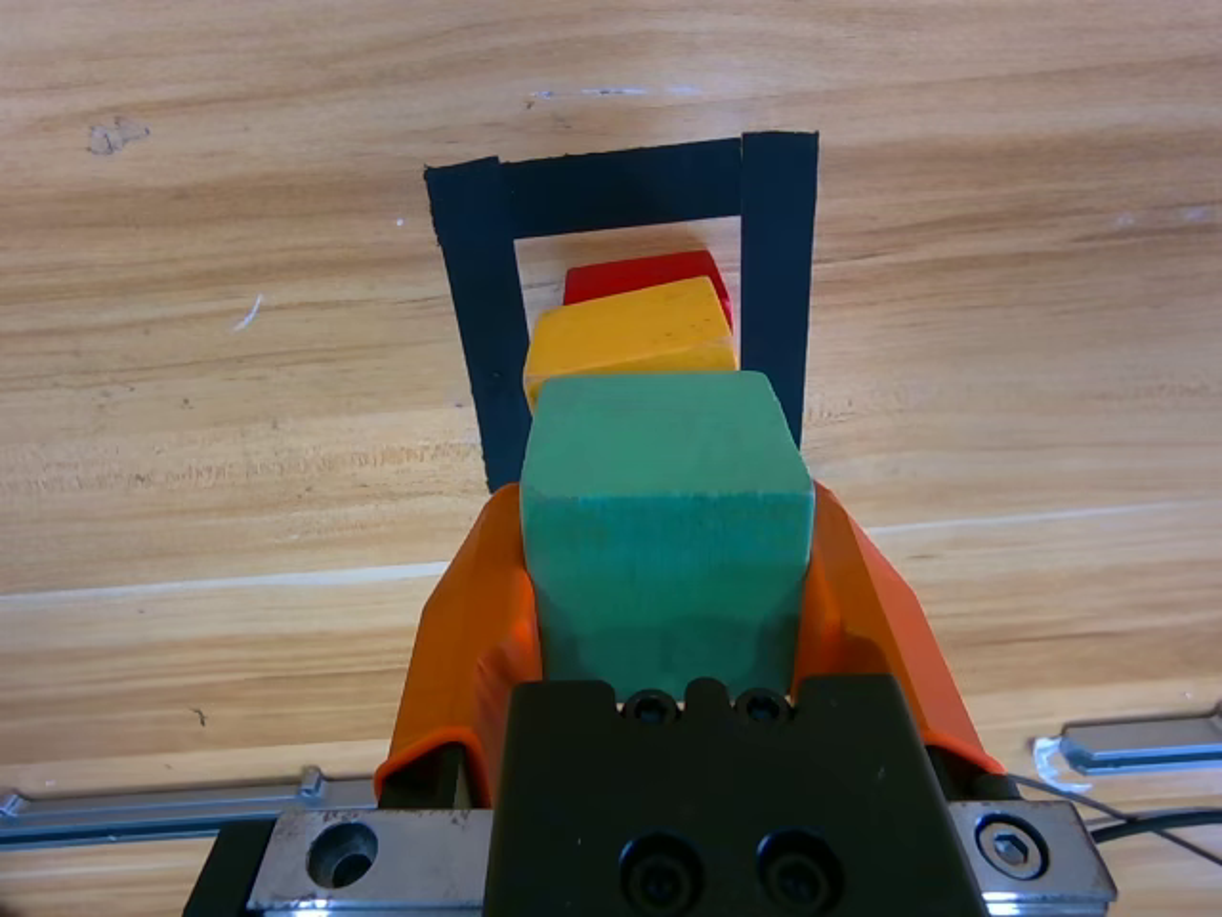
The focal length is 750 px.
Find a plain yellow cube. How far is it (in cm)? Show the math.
Location: (655, 329)
Endpoints: (527, 359), (726, 321)
Size in pixels = sqrt((726 - 527)^2 + (359 - 321)^2) = 203 px
Real size ≈ 4.0 cm
Depth = focal length * real size / size in pixels = 750 * 4.0 / 203 = 14.8 cm
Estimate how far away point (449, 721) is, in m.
0.086
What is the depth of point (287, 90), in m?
0.185
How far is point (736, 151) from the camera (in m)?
0.195
